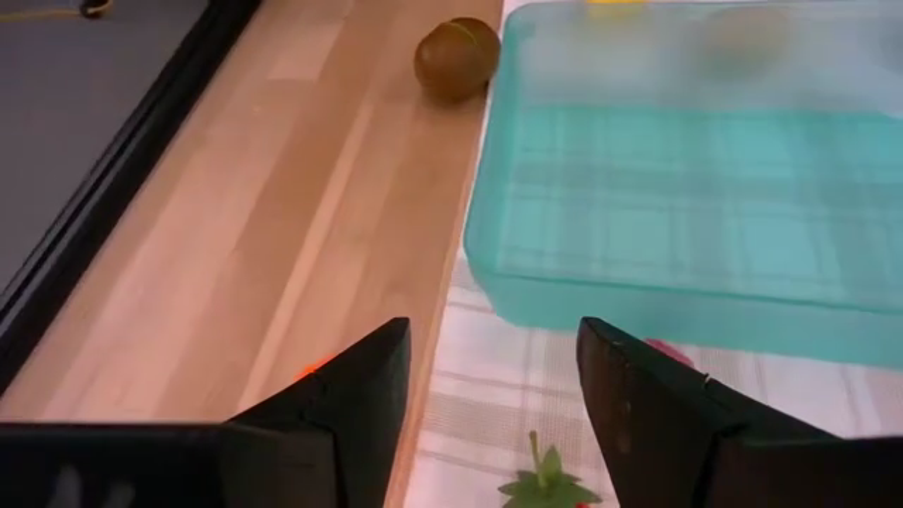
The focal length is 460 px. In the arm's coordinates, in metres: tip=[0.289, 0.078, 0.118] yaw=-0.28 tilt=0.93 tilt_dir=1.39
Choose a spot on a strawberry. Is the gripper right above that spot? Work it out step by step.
Strawberry: at (543, 487)
Where the gripper would land: (512, 443)
Gap right in the image: about 0.013 m
Gap up in the image: about -0.019 m
Image right, in the arm's axes = (cos(yaw), sin(yaw)) = (cos(-0.28), sin(-0.28)) = (0.961, -0.276)
Image up, in the arm's axes = (-sin(yaw), cos(yaw)) = (0.276, 0.961)
Move = gap right * image right + gap up * image up = 0.013 * (0.961, -0.276) + (-0.019) * (0.276, 0.961) = (0.007, -0.022) m
Target = tip + move = (0.289, 0.078) + (0.007, -0.022) = (0.296, 0.056) m
Length of the move = sqrt(0.007^2 + (-0.022)^2) = 0.023 m
Lined up (within 0.02 m)? 0.023 >= 0.02, so no
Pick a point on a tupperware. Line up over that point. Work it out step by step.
Tupperware: at (690, 212)
Where the gripper would land: (512, 443)
Gap right in the image: about 0.111 m
Gap up in the image: about 0.122 m
Image right, in the arm's axes = (cos(yaw), sin(yaw)) = (cos(-0.28), sin(-0.28)) = (0.961, -0.276)
Image up, in the arm's axes = (-sin(yaw), cos(yaw)) = (0.276, 0.961)
Move = gap right * image right + gap up * image up = 0.111 * (0.961, -0.276) + 0.122 * (0.276, 0.961) = (0.140, 0.087) m
Target = tip + move = (0.289, 0.078) + (0.140, 0.087) = (0.429, 0.165) m
Length of the move = sqrt(0.140^2 + 0.087^2) = 0.165 m
Lined up to begin with (within 0.02 m)? 0.165 >= 0.02, so no
